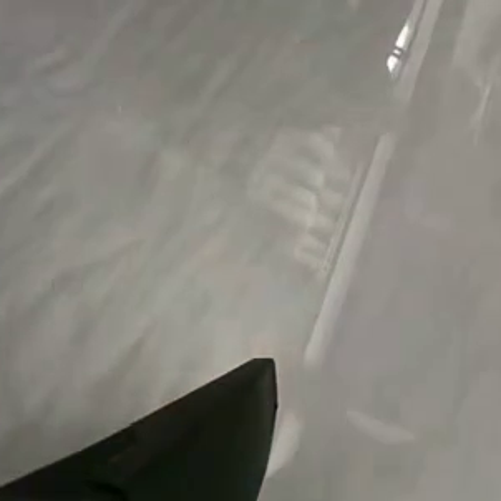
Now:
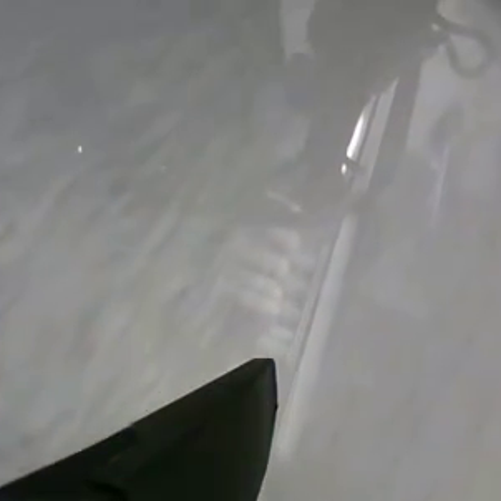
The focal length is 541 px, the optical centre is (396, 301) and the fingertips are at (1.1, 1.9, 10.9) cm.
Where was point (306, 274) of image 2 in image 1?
[341, 188]
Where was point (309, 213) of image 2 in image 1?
[345, 130]
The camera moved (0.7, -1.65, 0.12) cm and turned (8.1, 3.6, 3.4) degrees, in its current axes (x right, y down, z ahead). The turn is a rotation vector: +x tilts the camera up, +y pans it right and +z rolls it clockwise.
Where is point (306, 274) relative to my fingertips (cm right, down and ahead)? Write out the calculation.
Same point in image 1: (341, 188)
Lens distortion: small
Without the rotation = (341, 188) rotated by (-8.1, -3.6, -3.4) degrees = (303, 270)
Disparity in y = 270 − 274 = -4 px, too small to triangulate
Depth by eye ≈ 18.9 cm
Right of the camera = (x − centre x) × depth / focal length = (306 − 396) × 18.9 / 541 = -3.1 cm
Down from the camera = (y − centre y) × depth / focal length = (274 − 301) × 18.9 / 541 = -0.9 cm
Offset = (right, down, depth) − fingertips = (-3.1, -0.9, 18.9) − (1.1, 1.9, 10.9) = (-4.2, -2.8, 8.0) cm
Would the fingertips close on that exact spot? no
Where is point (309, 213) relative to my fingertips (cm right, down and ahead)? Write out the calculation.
Same point in image 1: (345, 130)
Lens distortion: small
Without the rotation = (345, 130) rotated by (-8.1, -3.6, -3.4) degrees = (305, 214)
Disparity in x = 305 − 309 = -4 px, too small to triangulate
Depth by eye ≈ 20.1 cm
Right of the camera = (x − centre x) × depth / focal length = (309 − 396) × 20.1 / 541 = -3.2 cm
Down from the camera = (y − centre y) × depth / focal length = (213 − 301) × 20.1 / 541 = -3.3 cm
Offset = (right, down, depth) − fingertips = (-3.2, -3.3, 20.1) − (1.1, 1.9, 10.9) = (-4.3, -5.2, 9.2) cm
Would the fingertips close on that exact spot? no
